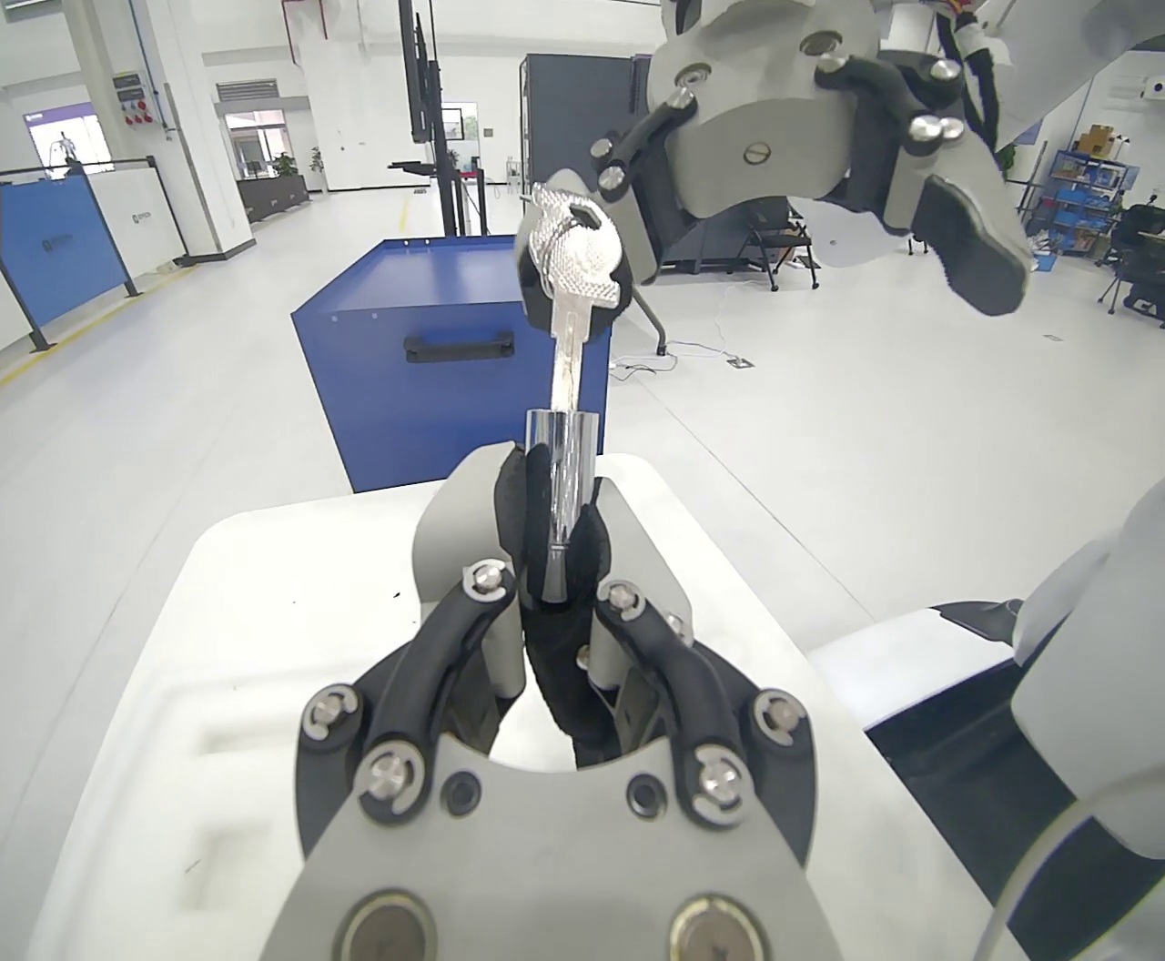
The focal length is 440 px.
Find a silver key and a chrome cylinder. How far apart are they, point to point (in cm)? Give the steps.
Silver key: at (576, 258), depth ≈ 11.8 cm
Chrome cylinder: at (568, 435), depth ≈ 11.7 cm
Difference across the image ≈ 4.8 cm
Depth difference = 11.8 - 11.7 = 0.1 cm
Distance = √(difference across the image² + depth difference²) = √(4.8² + 0.1²) = 4.8 cm
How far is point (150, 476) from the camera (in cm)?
162.6
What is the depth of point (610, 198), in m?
0.14
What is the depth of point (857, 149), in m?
0.12
